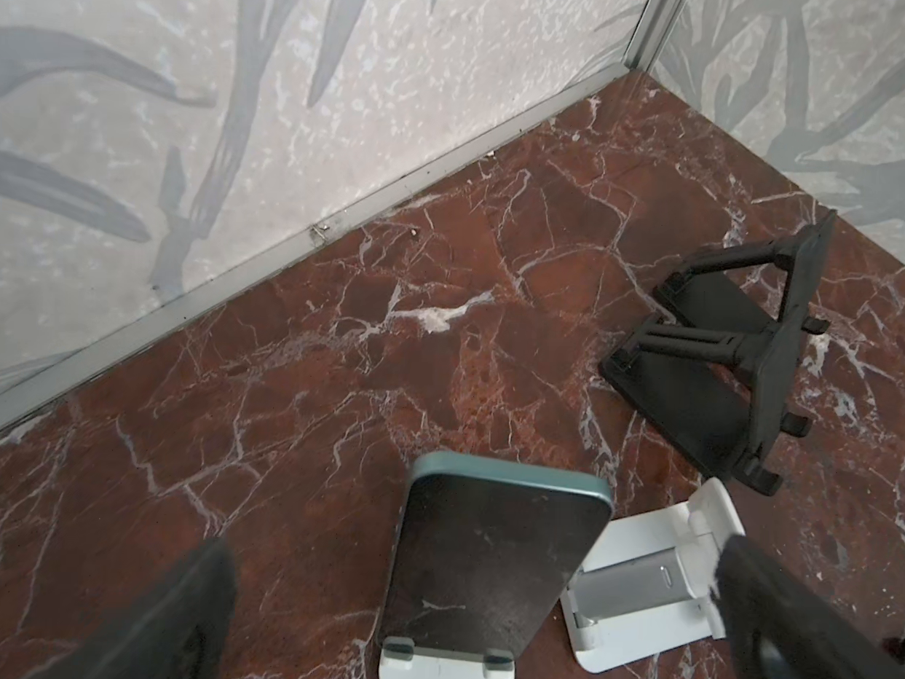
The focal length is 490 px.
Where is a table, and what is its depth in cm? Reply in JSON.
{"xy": [310, 379], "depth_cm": 33.1}
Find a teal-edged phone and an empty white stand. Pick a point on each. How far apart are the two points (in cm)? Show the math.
Teal-edged phone: at (485, 597), depth ≈ 20.4 cm
Empty white stand: at (634, 597), depth ≈ 25.0 cm
Gap in the image plane ≈ 8.2 cm
Depth gap = 25.0 - 20.4 = 4.6 cm
Distance = sqrt(gap in the image plane^2 + depth gap^2) = sqrt(8.2^2 + 4.6^2) = 9.4 cm
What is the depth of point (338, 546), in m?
0.282
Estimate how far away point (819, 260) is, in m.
0.356
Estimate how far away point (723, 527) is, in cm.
22.6
